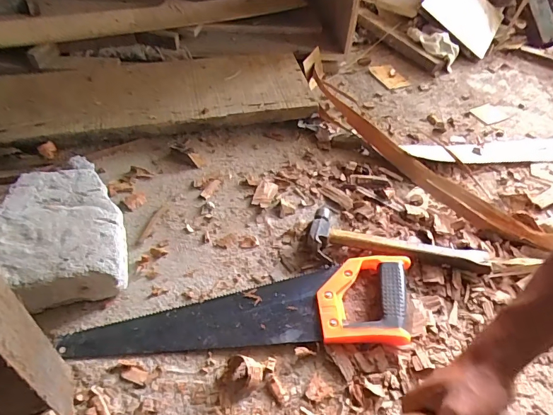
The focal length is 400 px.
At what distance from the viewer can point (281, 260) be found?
0.56 m

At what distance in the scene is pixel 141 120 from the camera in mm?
684

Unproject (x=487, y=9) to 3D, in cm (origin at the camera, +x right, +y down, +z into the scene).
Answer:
(58.8, -55.0, 111.8)

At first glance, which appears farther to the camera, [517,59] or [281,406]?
[517,59]

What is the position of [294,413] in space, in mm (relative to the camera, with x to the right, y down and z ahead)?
(19, 216, 423)

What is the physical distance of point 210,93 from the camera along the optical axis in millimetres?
741

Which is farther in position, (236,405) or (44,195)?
(44,195)

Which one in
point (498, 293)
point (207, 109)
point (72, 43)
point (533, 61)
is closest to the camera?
point (498, 293)

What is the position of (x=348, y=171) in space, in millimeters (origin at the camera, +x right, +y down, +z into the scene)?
(122, -61, 683)

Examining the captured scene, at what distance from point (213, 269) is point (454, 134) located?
1.823ft

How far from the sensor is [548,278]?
354 millimetres

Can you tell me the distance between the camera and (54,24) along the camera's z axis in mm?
811

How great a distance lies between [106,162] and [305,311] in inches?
16.52

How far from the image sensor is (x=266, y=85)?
29.81 inches

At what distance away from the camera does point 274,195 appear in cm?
63.9

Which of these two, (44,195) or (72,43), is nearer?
(44,195)

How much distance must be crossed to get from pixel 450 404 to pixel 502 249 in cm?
33.0

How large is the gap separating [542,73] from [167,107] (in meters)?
0.92

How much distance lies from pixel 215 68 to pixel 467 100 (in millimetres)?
552

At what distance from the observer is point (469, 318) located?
0.51m

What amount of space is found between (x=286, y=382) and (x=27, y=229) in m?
0.35

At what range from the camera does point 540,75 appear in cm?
99.1

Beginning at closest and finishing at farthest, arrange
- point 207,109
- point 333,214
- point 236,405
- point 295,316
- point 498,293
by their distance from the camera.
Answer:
point 236,405 → point 295,316 → point 498,293 → point 333,214 → point 207,109
